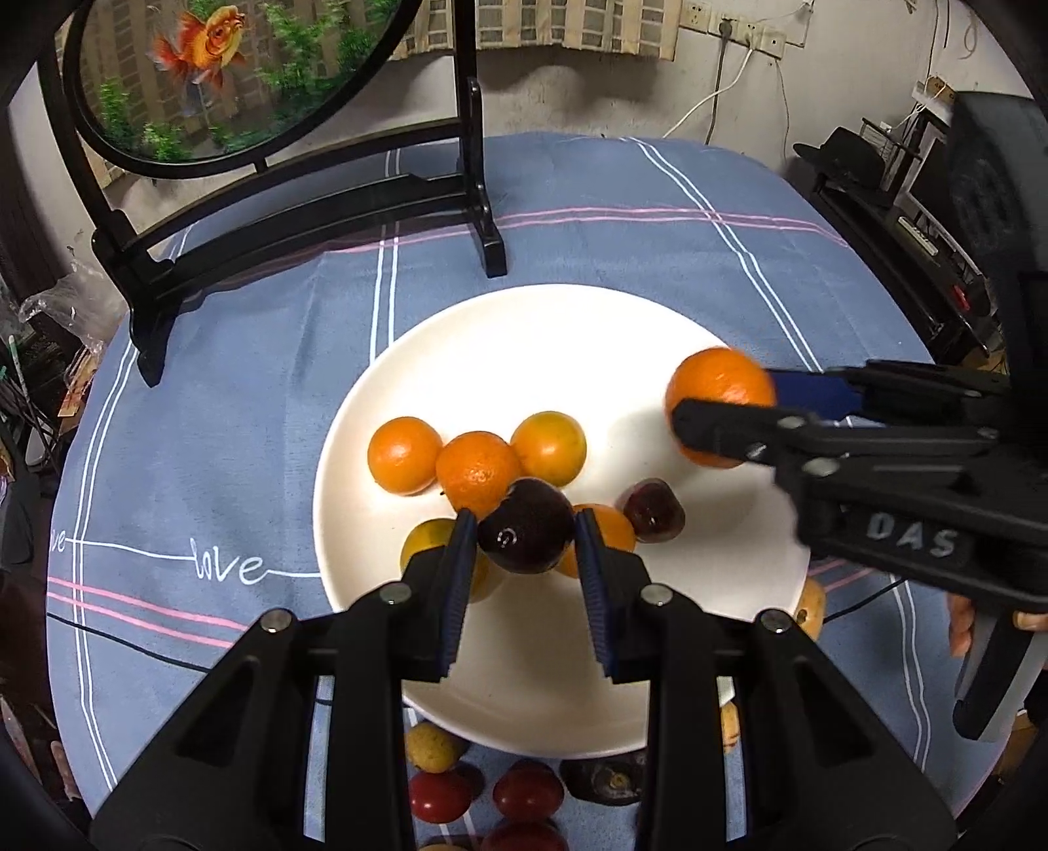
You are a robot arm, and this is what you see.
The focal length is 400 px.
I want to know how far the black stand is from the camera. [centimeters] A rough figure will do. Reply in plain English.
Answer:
From where the picture was taken, the black stand is about 27 centimetres away.
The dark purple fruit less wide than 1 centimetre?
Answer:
no
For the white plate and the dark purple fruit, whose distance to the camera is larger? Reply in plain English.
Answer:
Depth comparison of the white plate and the dark purple fruit: the farther is the white plate.
